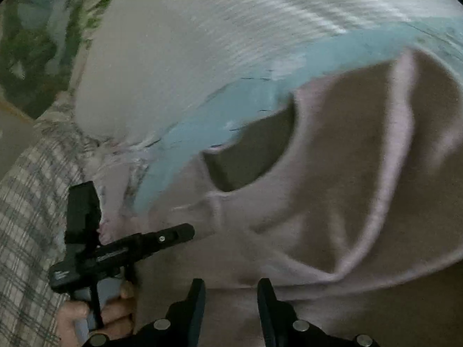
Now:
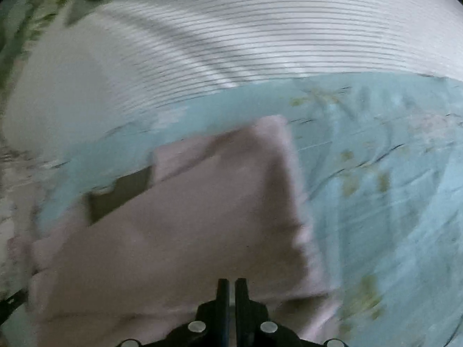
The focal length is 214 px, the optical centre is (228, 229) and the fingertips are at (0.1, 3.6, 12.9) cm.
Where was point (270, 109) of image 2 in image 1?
[402, 45]
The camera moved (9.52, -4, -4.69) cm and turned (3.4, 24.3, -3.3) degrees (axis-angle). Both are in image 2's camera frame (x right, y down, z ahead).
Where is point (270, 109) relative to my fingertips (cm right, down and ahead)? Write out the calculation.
In image 1: (402, 45)
Lens distortion: too large to triangulate
Depth by eye ≈ 24.8 cm
Right of the camera ≈ 5.7 cm
Down from the camera ≈ -16.0 cm
From the fingertips = (right, down, depth) − fingertips = (5.7, -16.0, 24.8) − (0.1, 3.6, 12.9) = (5.6, -19.6, 11.9) cm
Between the fingers? no
